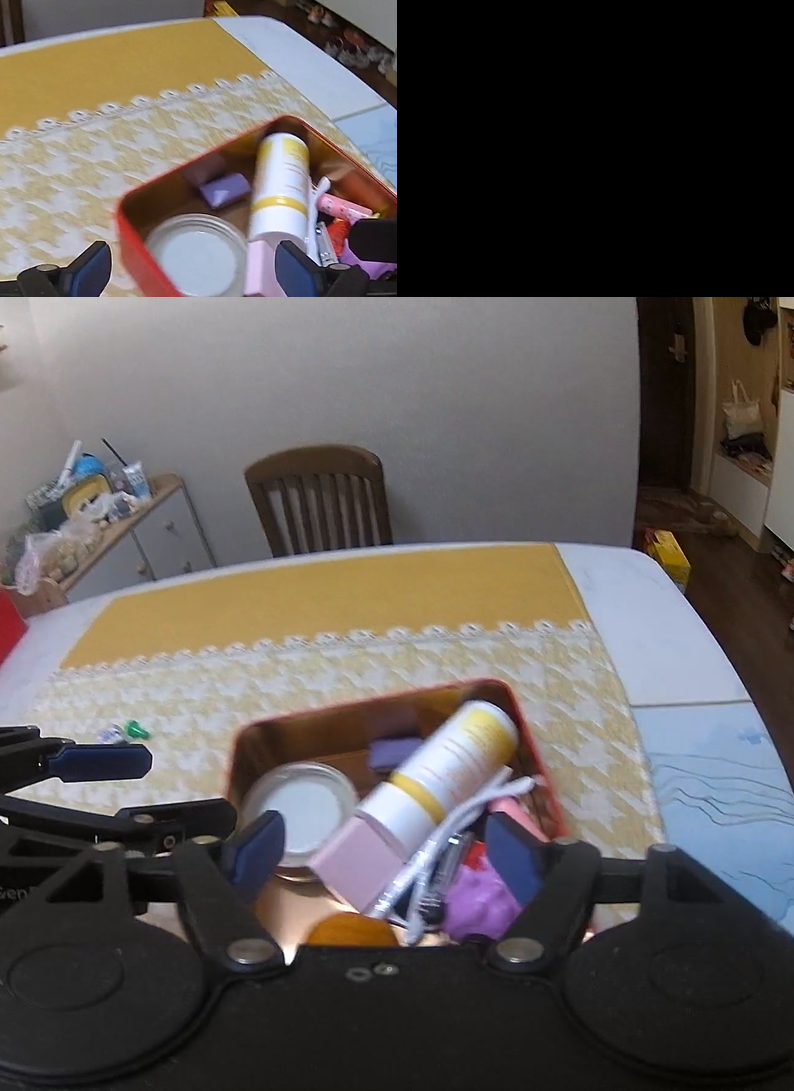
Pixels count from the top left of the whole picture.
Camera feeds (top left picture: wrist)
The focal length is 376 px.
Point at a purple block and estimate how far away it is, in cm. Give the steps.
Pixel: (223, 188)
Edges: (204, 199), (248, 181)
Apparent span = √((248 − 204)² + (199 − 181)²) = 48 px
True span ≈ 4.1 cm
Depth = focal length × true span / apparent span = 376 × 4.1 / 48 = 32.1 cm
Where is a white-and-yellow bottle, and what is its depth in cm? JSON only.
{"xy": [280, 193], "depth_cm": 27.0}
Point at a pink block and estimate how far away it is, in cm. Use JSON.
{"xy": [263, 276], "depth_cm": 23.7}
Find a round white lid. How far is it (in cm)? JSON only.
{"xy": [194, 258], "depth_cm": 25.3}
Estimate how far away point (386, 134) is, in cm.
42.5
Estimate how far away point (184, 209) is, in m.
0.301
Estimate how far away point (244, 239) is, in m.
0.266
